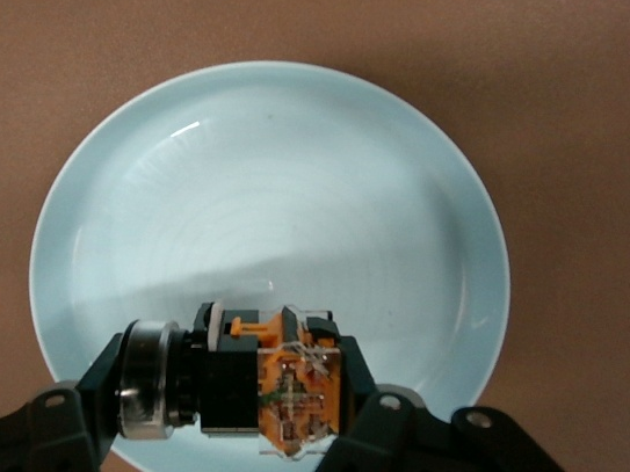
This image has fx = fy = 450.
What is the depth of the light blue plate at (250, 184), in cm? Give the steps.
Actual span ≈ 17.5 cm
Edges: (43, 207), (506, 254)
Span in pixels = √((506 − 43)² + (254 − 207)²) = 465 px
Depth = focal length × actual span ÷ span in pixels = 450 × 17.5 ÷ 465 = 16.9 cm
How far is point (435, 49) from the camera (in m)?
0.170
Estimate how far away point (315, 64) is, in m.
0.174
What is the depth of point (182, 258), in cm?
18.9
